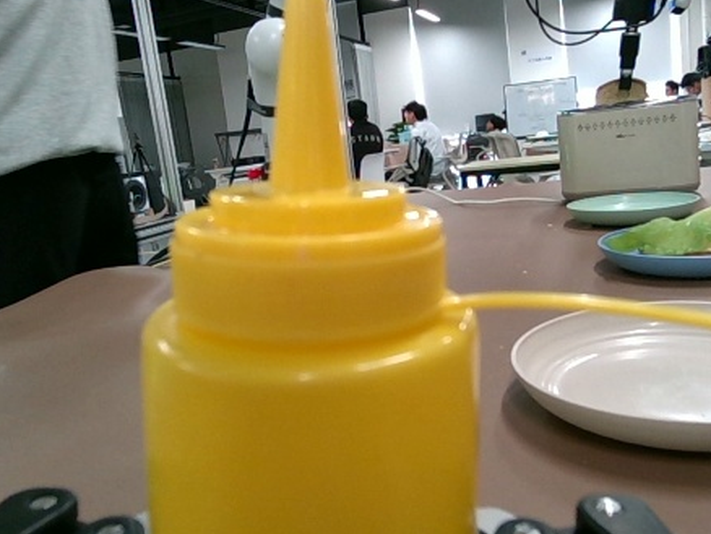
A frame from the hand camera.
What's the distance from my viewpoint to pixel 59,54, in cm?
100.0 centimetres
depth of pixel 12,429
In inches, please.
17.9 inches
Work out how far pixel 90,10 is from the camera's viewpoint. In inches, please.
42.1 inches
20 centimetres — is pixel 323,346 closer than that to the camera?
Yes
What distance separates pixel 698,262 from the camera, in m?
0.577 metres
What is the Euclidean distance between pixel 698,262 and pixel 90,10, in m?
1.015 metres
